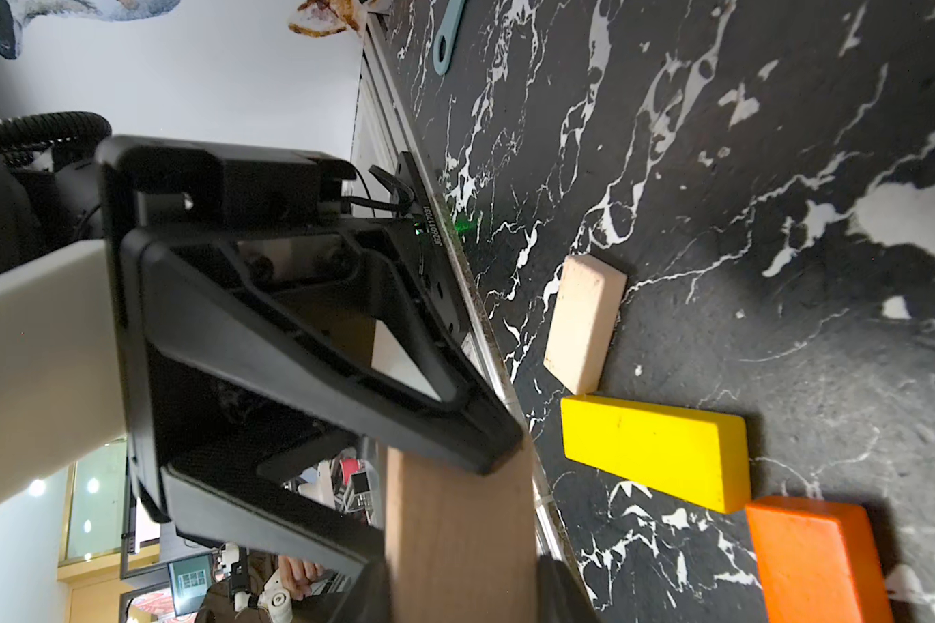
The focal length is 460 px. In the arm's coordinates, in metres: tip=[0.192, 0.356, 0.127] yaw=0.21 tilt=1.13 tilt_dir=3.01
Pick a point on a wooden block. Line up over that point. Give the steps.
Wooden block: at (458, 511)
Going straight down, the gripper lands at: (802, 468)
Gap right in the image: about 0.003 m
Gap up in the image: about 0.017 m (measured parallel to the ground, though from here the point appears below the landing spot)
Image right, in the arm's axes = (cos(yaw), sin(yaw)) = (cos(0.21), sin(0.21)) = (0.978, 0.208)
Image up, in the arm's axes = (-sin(yaw), cos(yaw)) = (-0.208, 0.978)
Move = gap right * image right + gap up * image up = 0.003 * (0.978, 0.208) + 0.017 * (-0.208, 0.978) = (-0.001, 0.017) m
Target = tip + move = (0.192, 0.356) + (-0.001, 0.017) = (0.191, 0.373) m
Distance to move = sqrt((-0.001)^2 + 0.017^2) = 0.017 m
Lined up before moving (within 0.02 m)? 0.017 < 0.02, so yes
